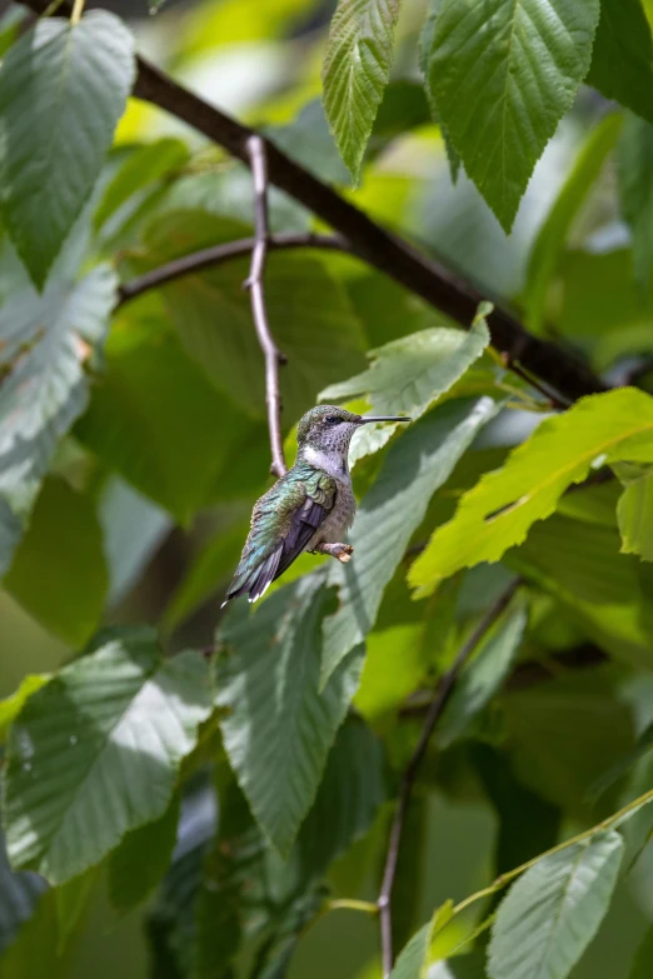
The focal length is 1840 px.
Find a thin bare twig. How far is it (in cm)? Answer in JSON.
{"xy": [260, 306], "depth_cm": 64.0}
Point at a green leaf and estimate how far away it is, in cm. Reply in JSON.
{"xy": [397, 518], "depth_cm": 62.0}
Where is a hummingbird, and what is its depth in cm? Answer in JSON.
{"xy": [305, 503], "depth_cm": 49.5}
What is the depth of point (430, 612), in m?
0.772
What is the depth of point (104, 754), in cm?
72.5
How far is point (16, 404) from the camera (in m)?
0.815
